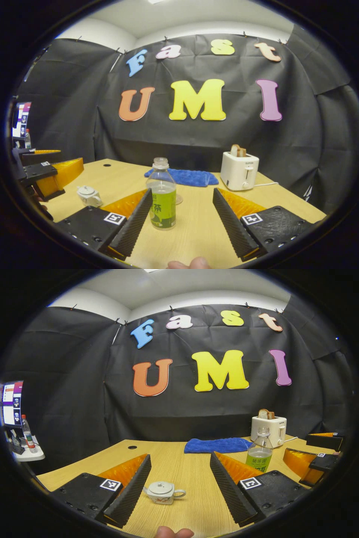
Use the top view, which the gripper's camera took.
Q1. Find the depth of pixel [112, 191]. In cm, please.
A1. 38.3

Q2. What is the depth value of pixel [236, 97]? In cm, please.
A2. 63.4

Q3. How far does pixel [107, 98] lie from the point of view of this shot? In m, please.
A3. 0.957

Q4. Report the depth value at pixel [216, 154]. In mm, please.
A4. 656

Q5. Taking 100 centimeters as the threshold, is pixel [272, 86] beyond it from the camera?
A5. no

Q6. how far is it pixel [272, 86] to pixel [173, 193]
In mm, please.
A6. 827

